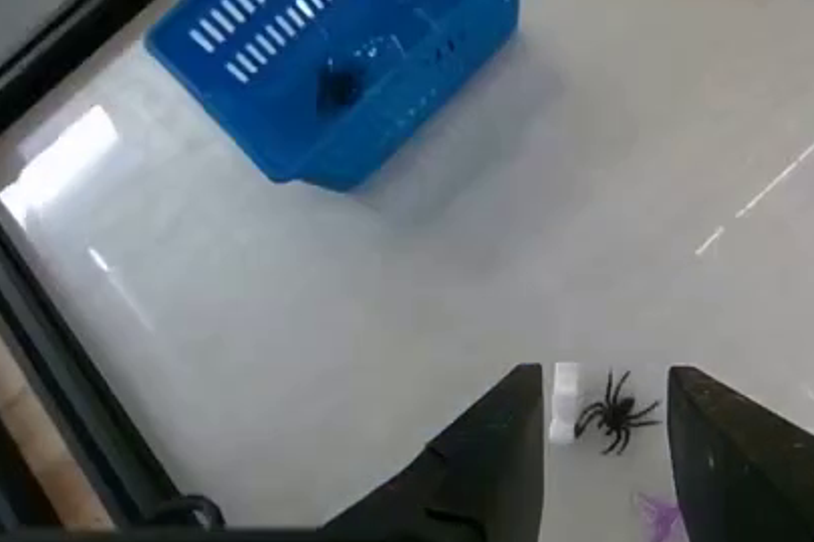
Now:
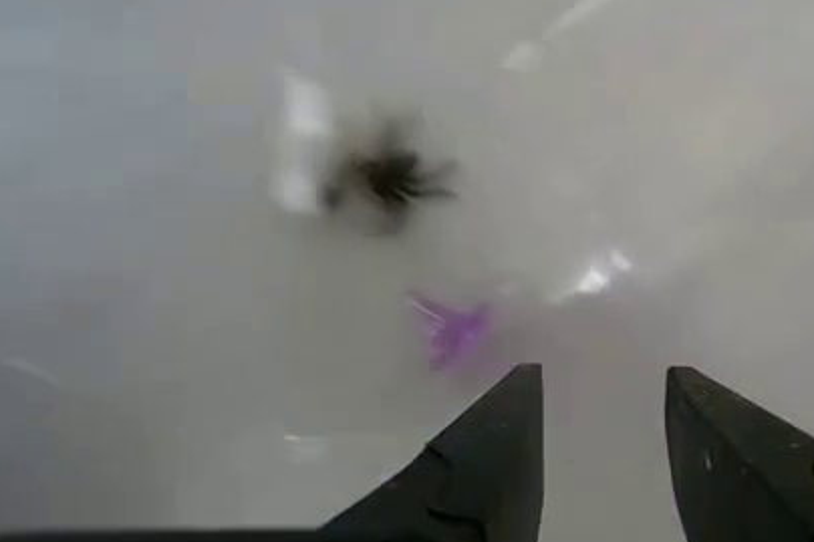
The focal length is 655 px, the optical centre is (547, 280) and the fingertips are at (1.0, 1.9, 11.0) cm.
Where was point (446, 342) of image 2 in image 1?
[660, 526]
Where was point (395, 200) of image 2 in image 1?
[621, 430]
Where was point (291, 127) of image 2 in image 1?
[555, 391]
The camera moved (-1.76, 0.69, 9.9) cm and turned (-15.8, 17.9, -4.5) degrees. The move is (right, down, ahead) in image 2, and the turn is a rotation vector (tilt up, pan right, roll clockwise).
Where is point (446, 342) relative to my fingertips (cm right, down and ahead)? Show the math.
Same point in image 1: (660, 526)
Lens distortion: small
Corrected for the turn = (660, 526) rotated by (15.8, -17.9, 4.5) degrees = (440, 333)
Parallax in y = 333 - 342 = -9 px, too small to triangulate
Estimated depth: about 18.6 cm
Right of the camera = (x - centre x) * depth / focal length = (446 - 547) * 18.6 / 655 = -2.9 cm
Down from the camera = (y - centre y) * depth / focal length = (342 - 280) * 18.6 / 655 = 1.8 cm
From the fingertips = (right, down, depth) - fingertips = (-2.9, 1.8, 18.6) - (1.0, 1.9, 11.0) = (-3.9, -0.1, 7.6) cm
Is that point where the fingertips would close? no
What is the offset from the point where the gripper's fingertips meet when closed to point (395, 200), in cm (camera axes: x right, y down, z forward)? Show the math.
Same point in image 1: (621, 430)
Lens distortion: small
Corrected for the turn = (621, 430) rotated by (15.8, -17.9, 4.5) degrees = (409, 244)
Parallax in y = 244 - 200 = 44 px
Pixels from centre = 244 - 280 = -36 px
Depth = (focal length * move down - pixels from centre * move ahead) / parallax = (655 * 0.69 - (-36) * 9.9) / 44 = (451.95 - (-356.4)) / 44 = 808.35 / 44 = 18.4 cm
Right of the camera = (x - centre x) * depth / focal length = (395 - 547) * 18.4 / 655 = -4.3 cm
Down from the camera = (y - centre y) * depth / focal length = (200 - 280) * 18.4 / 655 = -2.2 cm
From the fingertips = (right, down, depth) - fingertips = (-4.3, -2.2, 18.4) - (1.0, 1.9, 11.0) = (-5.3, -4.1, 7.4) cm
Is that point where the fingertips would close? no
